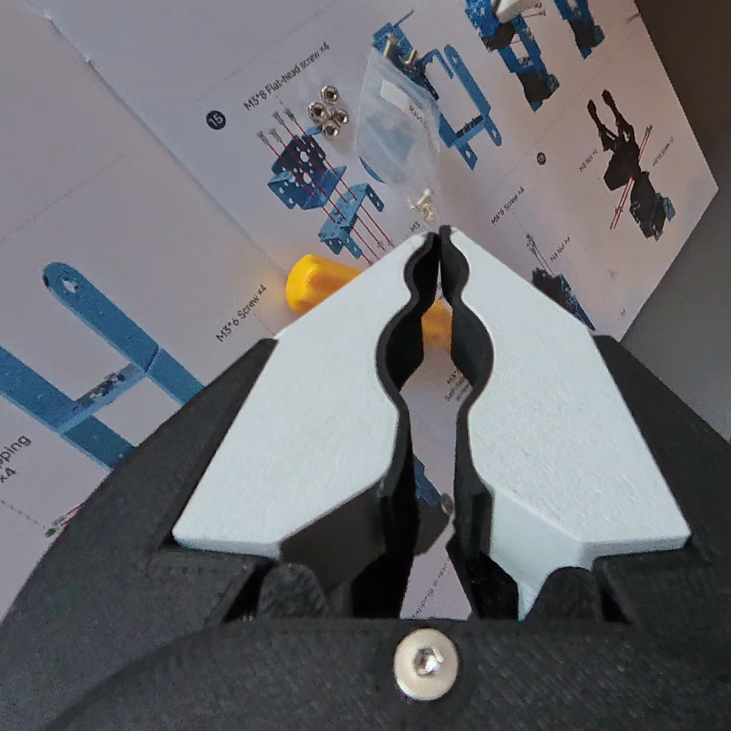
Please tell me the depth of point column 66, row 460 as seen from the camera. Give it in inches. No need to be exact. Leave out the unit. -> 6
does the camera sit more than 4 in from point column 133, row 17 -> Yep.
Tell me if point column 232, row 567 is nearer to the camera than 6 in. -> Yep.
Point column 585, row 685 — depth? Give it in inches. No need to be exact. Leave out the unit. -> 2
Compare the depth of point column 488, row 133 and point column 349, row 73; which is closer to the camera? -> point column 349, row 73
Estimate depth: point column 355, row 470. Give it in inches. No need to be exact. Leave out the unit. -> 3
